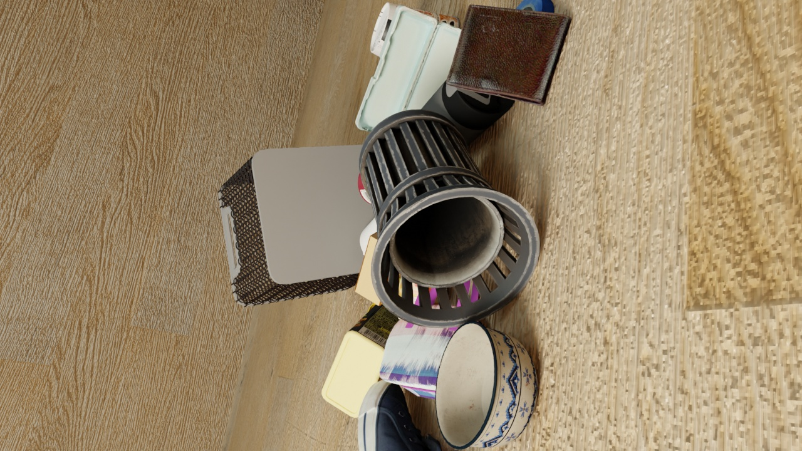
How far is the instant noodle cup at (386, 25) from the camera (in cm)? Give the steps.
Edge pixels: (370, 51), (459, 19)
True span ≈ 16.4 cm
Span in the image = sqrt((459 - 370)^2 + (51 - 19)^2) = 95 px
Focal length ≈ 570 px
Depth = focal length * true span / span in the image = 570 * 16.4 / 95 = 98.4 cm
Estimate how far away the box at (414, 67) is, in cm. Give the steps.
Edge pixels: (400, 5), (369, 131)
True span ≈ 20.2 cm
Span in the image = sqrt((400 - 369)^2 + (131 - 5)^2) = 130 px
Depth = focal length * true span / span in the image = 570 * 20.2 / 130 = 88.6 cm
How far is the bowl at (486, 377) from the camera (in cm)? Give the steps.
Edge pixels: (477, 322), (477, 447)
True span ≈ 11.8 cm
Span in the image = 447 - 322 = 125 px
Depth = focal length * true span / span in the image = 570 * 11.8 / 125 = 53.8 cm
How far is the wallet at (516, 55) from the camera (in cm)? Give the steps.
Edge pixels: (460, 36), (556, 65)
True span ≈ 11.4 cm
Span in the image = sqrt((556 - 460)^2 + (65 - 36)^2) = 100 px
Depth = focal length * true span / span in the image = 570 * 11.4 / 100 = 65.0 cm
